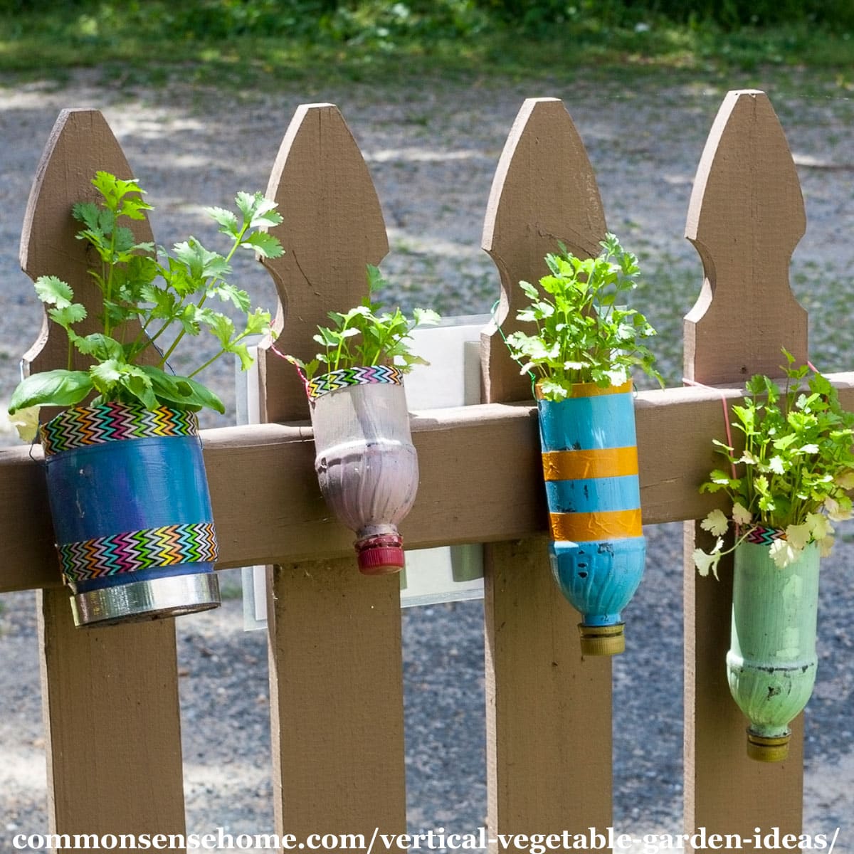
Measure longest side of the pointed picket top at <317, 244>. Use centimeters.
22 cm
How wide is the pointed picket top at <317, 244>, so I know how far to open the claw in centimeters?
8 cm
